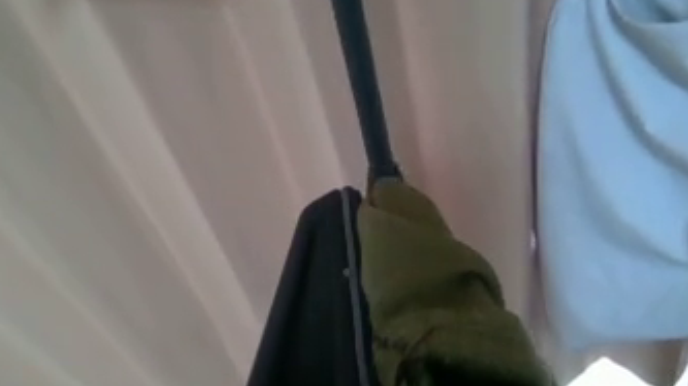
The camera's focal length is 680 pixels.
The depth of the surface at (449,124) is 77.3 centimeters.
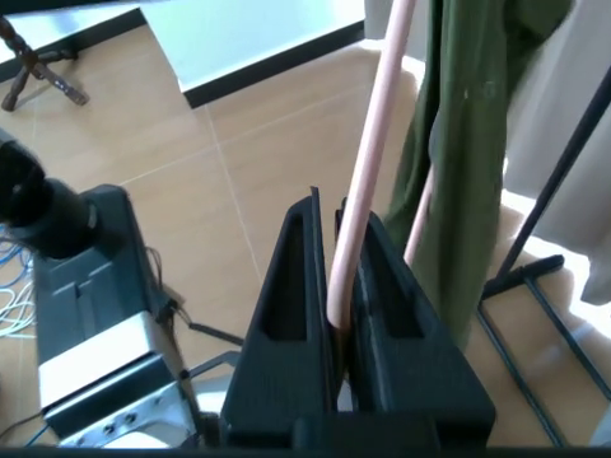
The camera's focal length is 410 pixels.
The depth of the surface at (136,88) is 189.7 centimeters.
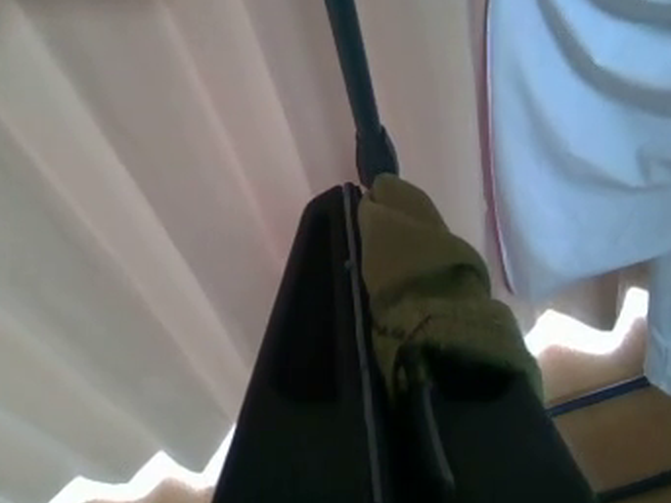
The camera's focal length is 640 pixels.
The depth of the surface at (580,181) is 70.7 centimeters.
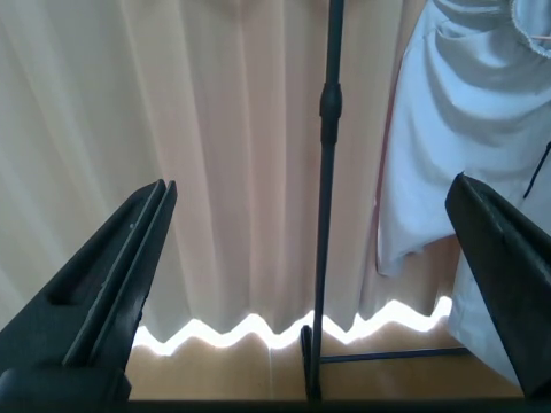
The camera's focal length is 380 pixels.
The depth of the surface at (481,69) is 59.5 centimeters.
